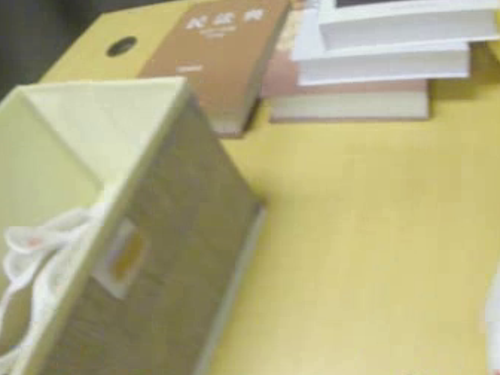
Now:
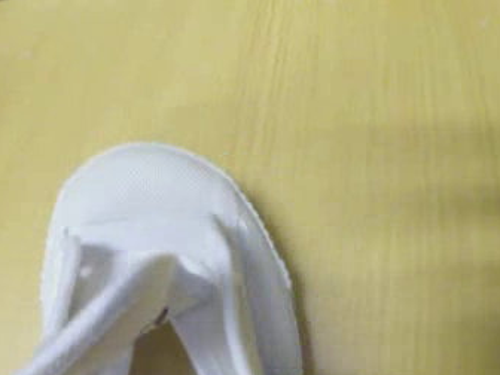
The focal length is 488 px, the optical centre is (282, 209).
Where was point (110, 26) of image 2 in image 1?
[406, 161]
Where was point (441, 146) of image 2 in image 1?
out of view
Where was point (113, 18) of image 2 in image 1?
[406, 155]
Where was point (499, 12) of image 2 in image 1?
out of view
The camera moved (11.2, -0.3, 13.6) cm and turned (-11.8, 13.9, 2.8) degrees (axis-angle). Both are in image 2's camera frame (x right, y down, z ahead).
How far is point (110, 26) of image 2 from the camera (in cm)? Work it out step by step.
Match in image 1: (406, 161)
Lens distortion: too large to triangulate
Depth by eye ≈ 27.6 cm
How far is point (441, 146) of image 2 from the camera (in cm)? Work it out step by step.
Match in image 1: out of view, so can't triangulate
Depth by eye ≈ 22.8 cm
